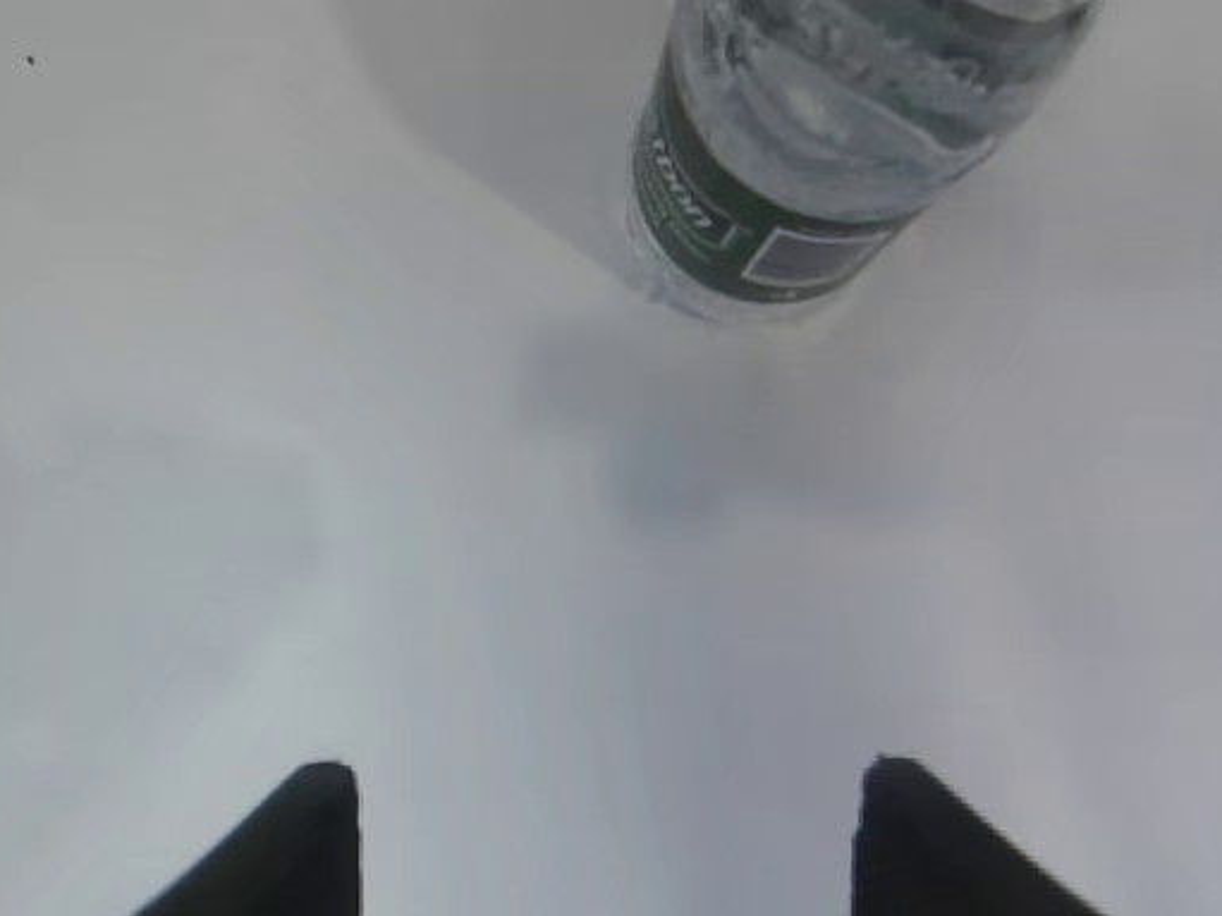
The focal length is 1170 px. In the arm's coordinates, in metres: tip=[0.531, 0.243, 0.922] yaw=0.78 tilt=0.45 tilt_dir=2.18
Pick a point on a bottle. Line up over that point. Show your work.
Bottle: pixel (807, 125)
Where the gripper would land: (544, 724)
Error right in the image ≈ 0.032 m
Error up in the image ≈ 0.095 m
Image right, in the arm's axes = (cos(yaw), sin(yaw)) = (cos(0.78), sin(0.78)) = (0.711, 0.703)
Image up, in the arm's axes = (-sin(yaw), cos(yaw)) = (-0.703, 0.711)
Move = error right × image right + error up × image up = 0.032 × (0.711, 0.703) + 0.095 × (-0.703, 0.711) = (-0.044, 0.090) m
Goal = tip + move = (0.531, 0.243) + (-0.044, 0.090) = (0.487, 0.333) m
Length of the move = √((-0.044)² + 0.090²) = 0.100 m
Lined up to begin with (within 0.02 m)? 0.100 ≥ 0.02, so no
